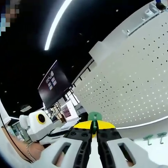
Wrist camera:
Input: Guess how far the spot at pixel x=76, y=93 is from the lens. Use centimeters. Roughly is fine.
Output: around 52 centimeters
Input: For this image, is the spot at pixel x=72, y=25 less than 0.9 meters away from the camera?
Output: no
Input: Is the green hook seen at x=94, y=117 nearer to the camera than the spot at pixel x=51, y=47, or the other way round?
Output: the green hook seen at x=94, y=117
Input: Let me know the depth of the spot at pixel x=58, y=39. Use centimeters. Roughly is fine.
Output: around 203 centimeters
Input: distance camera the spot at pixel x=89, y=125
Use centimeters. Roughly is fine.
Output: around 9 centimeters
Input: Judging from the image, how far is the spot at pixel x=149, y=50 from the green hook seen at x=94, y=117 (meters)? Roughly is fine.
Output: around 0.26 meters
